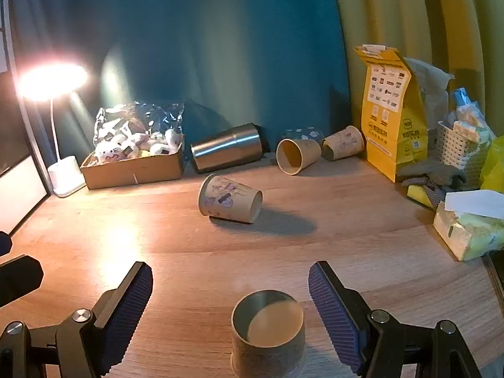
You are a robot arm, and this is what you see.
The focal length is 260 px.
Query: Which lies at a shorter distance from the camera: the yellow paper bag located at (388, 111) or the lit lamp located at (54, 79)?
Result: yellow paper bag
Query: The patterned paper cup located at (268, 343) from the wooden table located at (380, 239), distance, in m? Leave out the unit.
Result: 0.255
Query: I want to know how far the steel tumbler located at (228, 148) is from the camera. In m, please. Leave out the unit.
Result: 0.557
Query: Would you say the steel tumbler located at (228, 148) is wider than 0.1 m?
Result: no
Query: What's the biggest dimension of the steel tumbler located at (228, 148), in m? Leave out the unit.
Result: 0.156
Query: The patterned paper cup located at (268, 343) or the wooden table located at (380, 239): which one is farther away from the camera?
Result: wooden table
